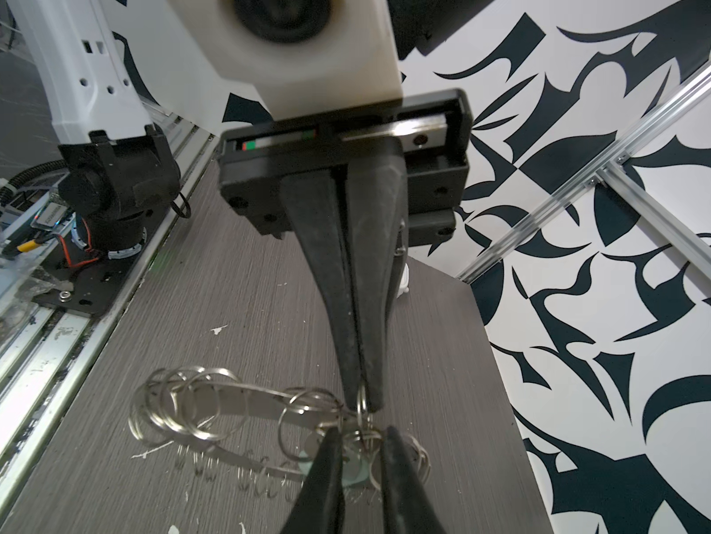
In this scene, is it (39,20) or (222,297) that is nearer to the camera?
(39,20)

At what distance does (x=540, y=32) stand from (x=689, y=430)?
639 millimetres

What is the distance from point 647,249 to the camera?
546 mm

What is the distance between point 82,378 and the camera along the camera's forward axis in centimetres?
29.9

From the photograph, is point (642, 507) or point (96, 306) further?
point (642, 507)

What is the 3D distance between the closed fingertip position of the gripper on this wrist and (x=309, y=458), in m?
0.284

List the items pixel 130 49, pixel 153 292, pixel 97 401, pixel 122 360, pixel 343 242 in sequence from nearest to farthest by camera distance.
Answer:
pixel 343 242, pixel 97 401, pixel 122 360, pixel 153 292, pixel 130 49

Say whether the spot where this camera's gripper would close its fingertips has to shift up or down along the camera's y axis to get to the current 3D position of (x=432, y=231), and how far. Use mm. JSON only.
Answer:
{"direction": "up", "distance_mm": 68}

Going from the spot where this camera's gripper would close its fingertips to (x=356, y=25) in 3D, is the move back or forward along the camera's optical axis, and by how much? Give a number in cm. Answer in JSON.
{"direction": "back", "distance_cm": 3.1}

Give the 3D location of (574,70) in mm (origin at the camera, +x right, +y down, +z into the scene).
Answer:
(408, -342, 547)

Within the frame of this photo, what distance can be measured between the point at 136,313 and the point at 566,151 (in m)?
0.835

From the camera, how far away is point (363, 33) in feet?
0.209

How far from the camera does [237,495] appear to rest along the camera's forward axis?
0.305 m

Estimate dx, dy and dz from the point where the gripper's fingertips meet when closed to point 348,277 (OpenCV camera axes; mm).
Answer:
(-4, -48, 10)

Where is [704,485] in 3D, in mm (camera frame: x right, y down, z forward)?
(492, 287, 403)

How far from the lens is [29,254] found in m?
0.325

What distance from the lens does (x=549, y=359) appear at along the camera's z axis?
63.2 centimetres

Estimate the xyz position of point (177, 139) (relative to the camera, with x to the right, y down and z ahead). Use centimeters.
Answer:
(-32.2, -21.7, 55.8)

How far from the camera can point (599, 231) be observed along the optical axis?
631 millimetres

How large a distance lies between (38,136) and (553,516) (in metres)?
0.988

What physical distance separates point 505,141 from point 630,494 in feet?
2.069

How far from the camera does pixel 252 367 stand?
1.273 feet

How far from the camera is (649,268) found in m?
0.536

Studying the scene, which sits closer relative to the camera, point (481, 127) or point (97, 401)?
point (97, 401)

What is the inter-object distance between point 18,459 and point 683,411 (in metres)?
0.805

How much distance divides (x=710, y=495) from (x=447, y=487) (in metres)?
0.358

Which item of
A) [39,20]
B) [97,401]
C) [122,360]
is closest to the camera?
[39,20]
